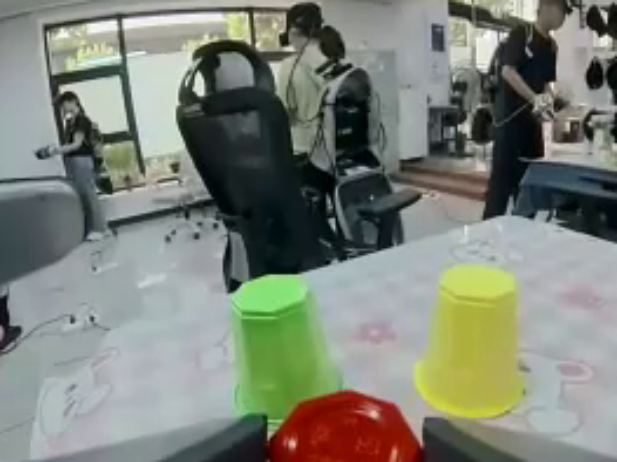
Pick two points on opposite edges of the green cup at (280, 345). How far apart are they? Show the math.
Actual span ≈ 5.6 cm
Opposite edges: (233, 360), (322, 332)
Span in pixels = √((322 − 233)² + (360 − 332)²) = 93 px
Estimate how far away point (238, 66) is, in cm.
78.5
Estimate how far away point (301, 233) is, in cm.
88.9
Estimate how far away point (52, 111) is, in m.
3.224
